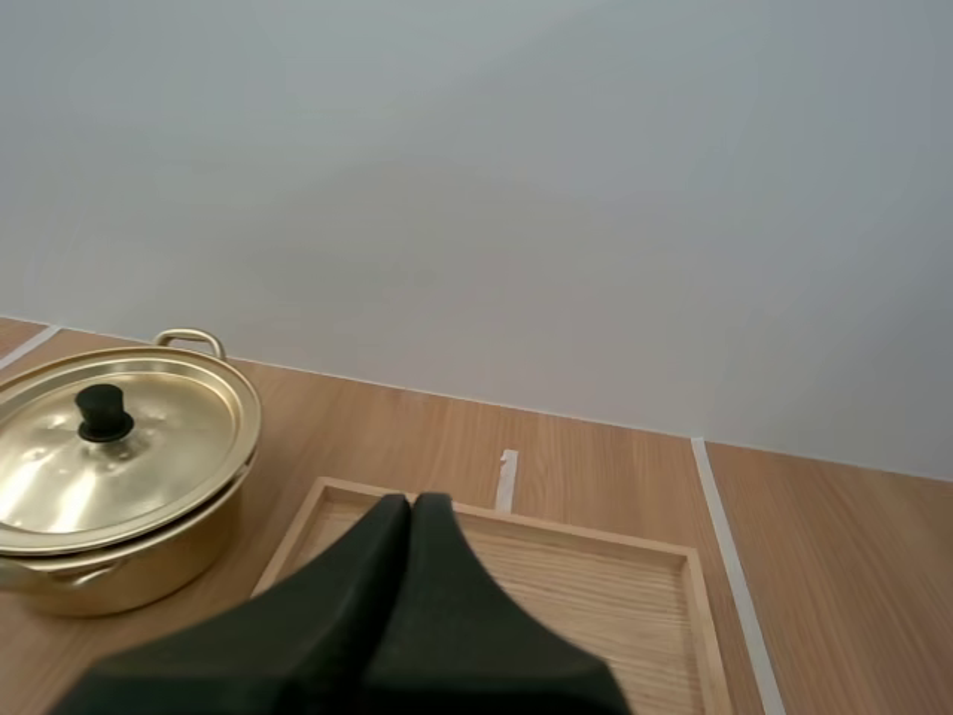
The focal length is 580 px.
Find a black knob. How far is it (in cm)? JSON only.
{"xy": [107, 423], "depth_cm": 32.4}
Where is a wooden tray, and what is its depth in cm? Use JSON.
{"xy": [627, 596], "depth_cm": 36.2}
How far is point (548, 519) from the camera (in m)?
0.42
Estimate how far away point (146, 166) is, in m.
0.46
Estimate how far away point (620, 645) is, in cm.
33.4
